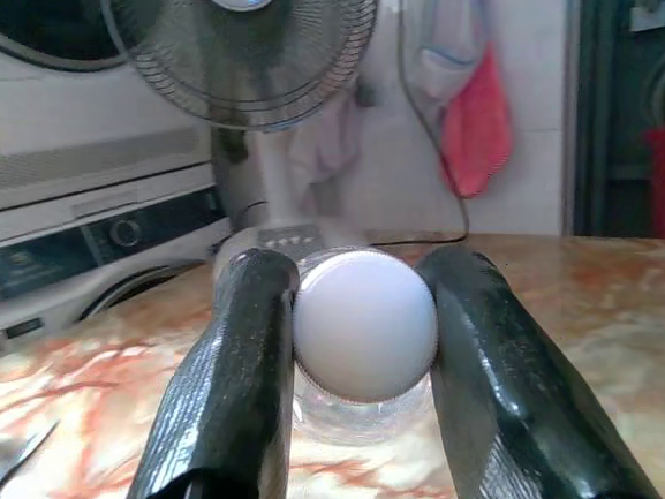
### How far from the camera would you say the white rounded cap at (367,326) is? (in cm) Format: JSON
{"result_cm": 8.5}

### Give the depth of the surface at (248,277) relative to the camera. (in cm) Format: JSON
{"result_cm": 8.8}

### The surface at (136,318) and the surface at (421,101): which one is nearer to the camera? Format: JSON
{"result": "surface at (136,318)"}

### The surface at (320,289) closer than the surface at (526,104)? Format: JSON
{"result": true}

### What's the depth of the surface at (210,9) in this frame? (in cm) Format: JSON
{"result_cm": 57.5}

